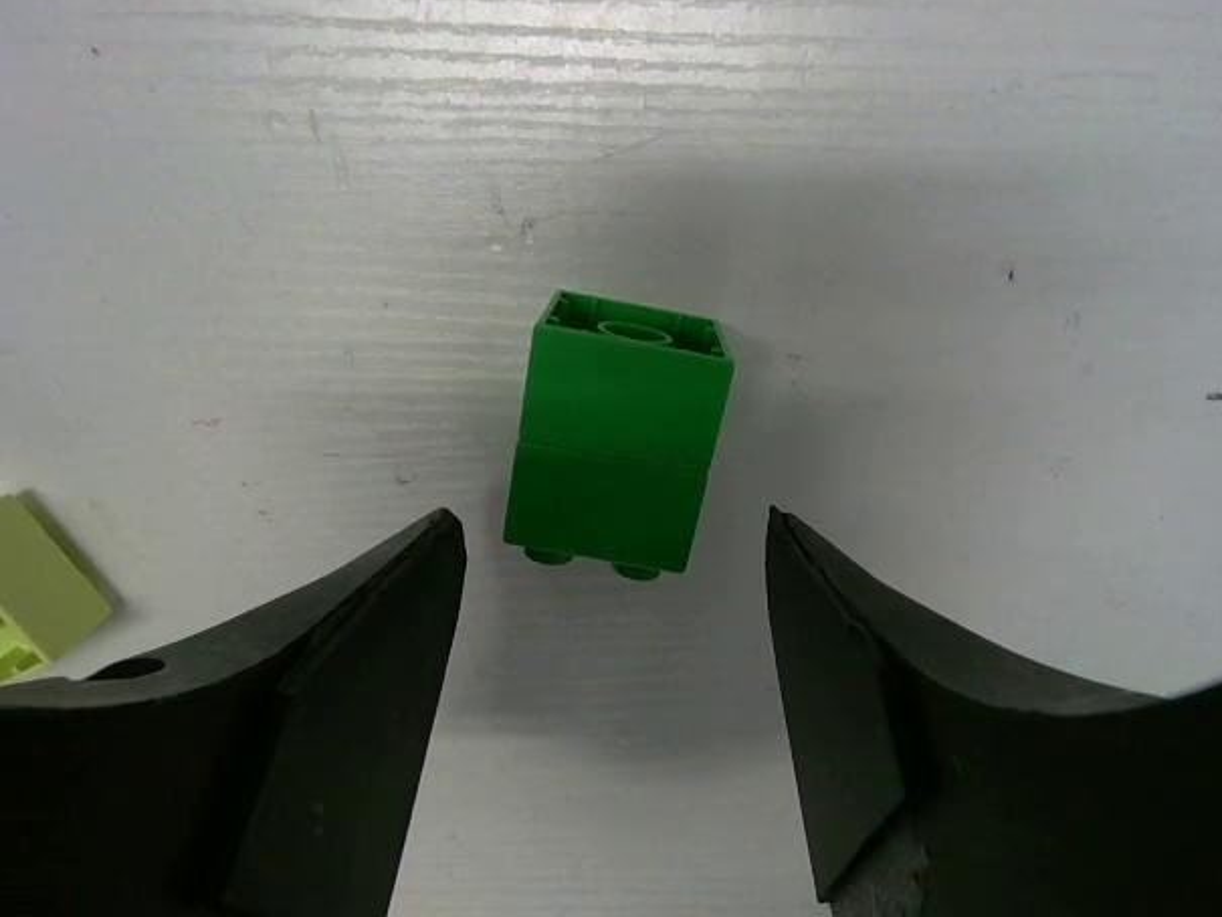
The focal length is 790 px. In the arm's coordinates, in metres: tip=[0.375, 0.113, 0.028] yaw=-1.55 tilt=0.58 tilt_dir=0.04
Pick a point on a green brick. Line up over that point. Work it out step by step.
Green brick: pixel (51, 604)
Where the gripper would land: (613, 532)
Gap right in the picture ≈ -0.112 m
Gap up in the picture ≈ -0.018 m
Picture right, in the arm's axes = (cos(yaw), sin(yaw)) = (cos(-1.55), sin(-1.55)) = (0.021, -1.000)
Picture up, in the arm's axes = (-sin(yaw), cos(yaw)) = (1.000, 0.021)
Move = gap right * picture right + gap up * picture up = -0.112 * (0.021, -1.000) + (-0.018) * (1.000, 0.021) = (-0.020, 0.112) m
Target = tip + move = (0.375, 0.113) + (-0.020, 0.112) = (0.355, 0.225) m
Distance to move = sqrt((-0.020)^2 + 0.112^2) = 0.114 m
Already lined up (within 0.02 m)? 0.114 >= 0.02, so no
